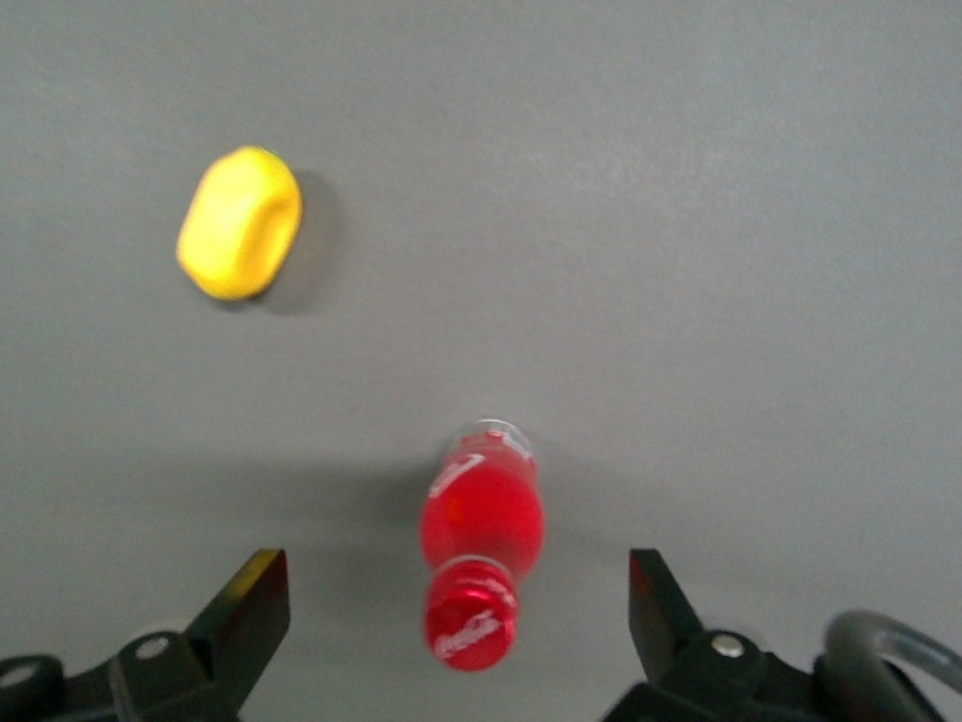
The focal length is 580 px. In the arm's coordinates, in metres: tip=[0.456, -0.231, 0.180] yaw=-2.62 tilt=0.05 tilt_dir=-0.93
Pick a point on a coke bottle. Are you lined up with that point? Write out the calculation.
Coke bottle: at (481, 542)
Going straight down, the gripper lands at: (463, 496)
Gap right in the image ≈ 0.007 m
Gap up in the image ≈ -0.011 m
Image right, in the arm's axes = (cos(yaw), sin(yaw)) = (cos(-2.62), sin(-2.62)) = (-0.867, -0.498)
Image up, in the arm's axes = (-sin(yaw), cos(yaw)) = (0.498, -0.867)
Move = gap right × image right + gap up × image up = 0.007 × (-0.867, -0.498) + (-0.011) × (0.498, -0.867) = (-0.012, 0.006) m
Target = tip + move = (0.456, -0.231) + (-0.012, 0.006) = (0.444, -0.225) m
Distance to move = √((-0.012)² + 0.006²) = 0.013 m
Lined up (within 0.02 m)? 0.013 < 0.02, so yes
